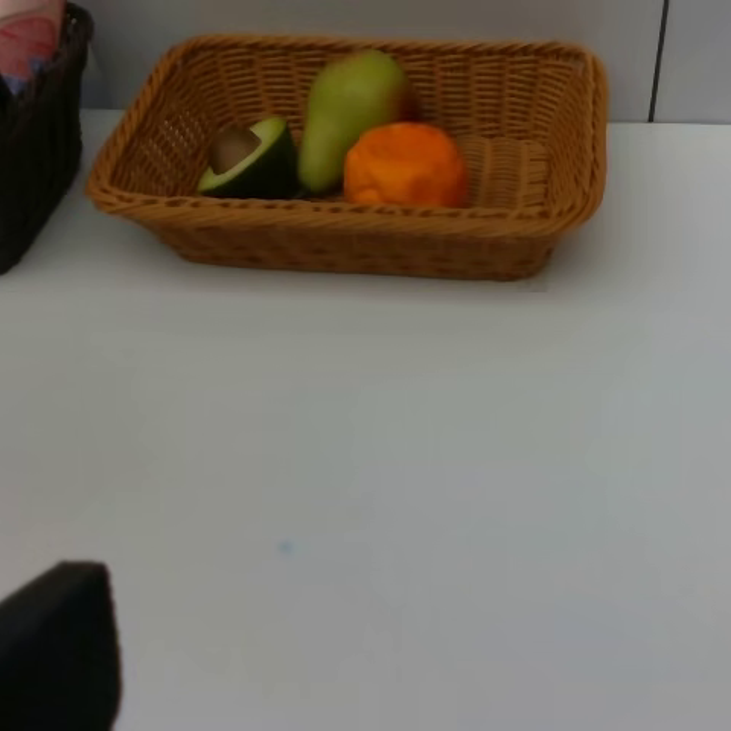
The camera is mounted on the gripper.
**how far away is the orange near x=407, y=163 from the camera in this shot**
The camera is 53.2 cm from the orange near x=407, y=163.

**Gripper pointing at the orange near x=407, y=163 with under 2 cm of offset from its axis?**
no

